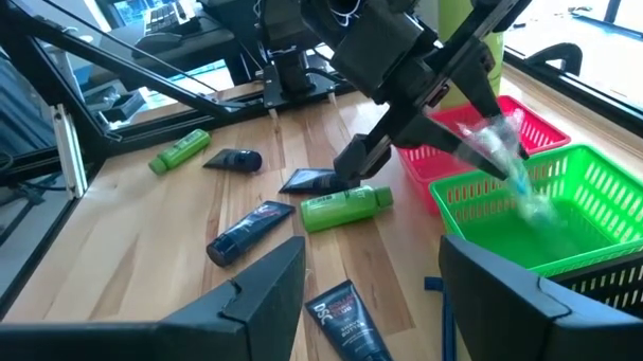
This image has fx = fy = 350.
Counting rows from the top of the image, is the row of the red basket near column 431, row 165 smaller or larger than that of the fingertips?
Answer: Smaller
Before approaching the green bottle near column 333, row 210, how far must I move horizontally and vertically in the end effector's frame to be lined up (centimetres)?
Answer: Left: 2.4 cm; down: 8.9 cm
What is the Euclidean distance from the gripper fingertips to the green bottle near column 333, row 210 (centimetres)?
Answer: Roughly 24.7 cm
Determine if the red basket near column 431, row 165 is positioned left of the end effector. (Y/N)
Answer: N
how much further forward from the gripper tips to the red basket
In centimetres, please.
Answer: Roughly 29.7 cm
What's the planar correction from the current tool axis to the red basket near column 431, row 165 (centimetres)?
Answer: Right: 9.0 cm; down: 6.2 cm
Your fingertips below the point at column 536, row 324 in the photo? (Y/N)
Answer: N
